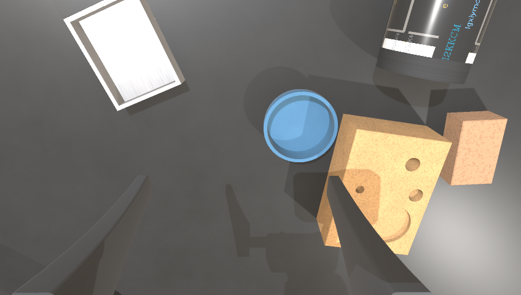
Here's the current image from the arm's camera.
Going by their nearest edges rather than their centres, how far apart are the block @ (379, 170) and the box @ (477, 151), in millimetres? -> 17
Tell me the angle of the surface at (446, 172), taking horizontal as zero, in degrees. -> 90
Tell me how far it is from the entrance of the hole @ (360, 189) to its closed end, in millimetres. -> 8
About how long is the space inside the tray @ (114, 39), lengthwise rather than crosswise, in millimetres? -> 73
